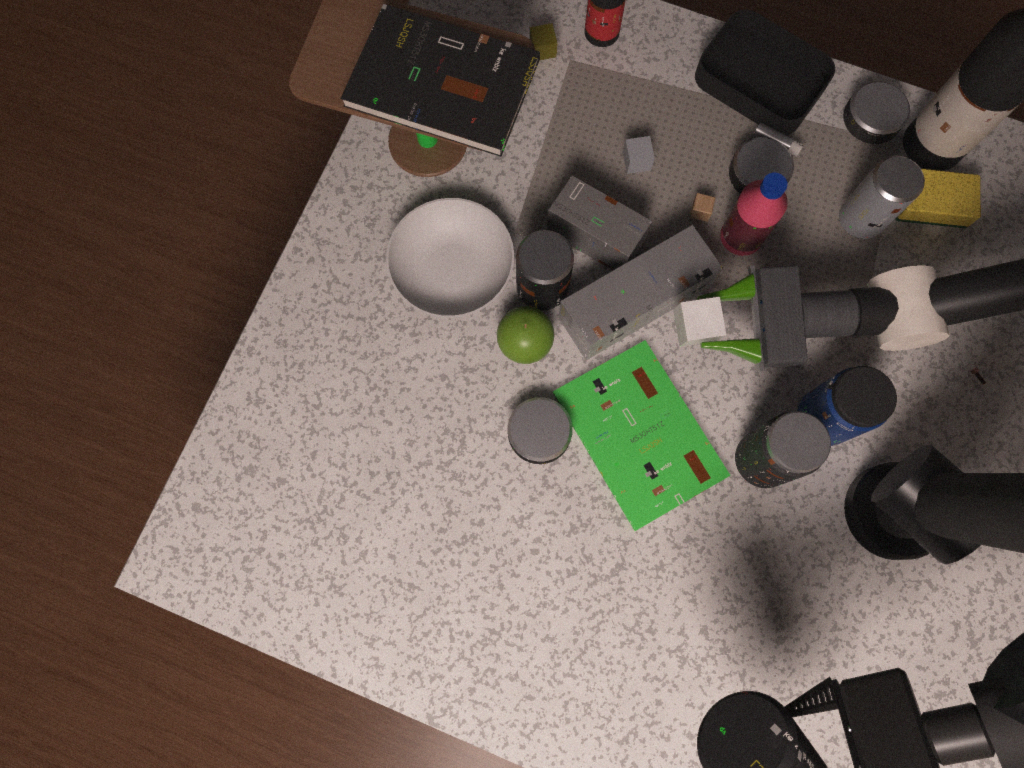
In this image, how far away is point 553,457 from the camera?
1.05 meters

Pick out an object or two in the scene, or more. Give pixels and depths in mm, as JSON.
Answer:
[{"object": "cube", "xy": [699, 321], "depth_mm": 980}, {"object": "jar", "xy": [783, 450], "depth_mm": 929}]

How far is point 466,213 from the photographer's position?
113.6 cm

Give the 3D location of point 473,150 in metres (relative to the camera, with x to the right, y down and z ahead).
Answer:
(-0.056, -0.341, 1.187)

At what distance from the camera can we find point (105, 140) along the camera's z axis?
1978mm

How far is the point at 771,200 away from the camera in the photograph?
101.3cm

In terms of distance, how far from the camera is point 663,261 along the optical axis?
3.496 feet

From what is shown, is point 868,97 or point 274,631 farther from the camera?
point 868,97

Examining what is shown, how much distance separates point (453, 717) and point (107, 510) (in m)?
1.12

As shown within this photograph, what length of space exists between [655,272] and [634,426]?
0.671 feet

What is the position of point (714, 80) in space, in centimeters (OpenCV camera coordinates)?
(29.2, -43.7, 117.1)

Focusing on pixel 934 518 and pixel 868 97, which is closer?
pixel 934 518

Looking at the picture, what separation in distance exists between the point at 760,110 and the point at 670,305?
327 mm

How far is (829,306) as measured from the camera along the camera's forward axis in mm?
978

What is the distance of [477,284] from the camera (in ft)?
3.72

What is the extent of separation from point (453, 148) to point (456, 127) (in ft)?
0.68

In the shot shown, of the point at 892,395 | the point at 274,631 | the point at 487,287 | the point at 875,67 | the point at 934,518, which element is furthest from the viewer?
the point at 875,67

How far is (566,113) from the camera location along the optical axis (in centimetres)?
119.9
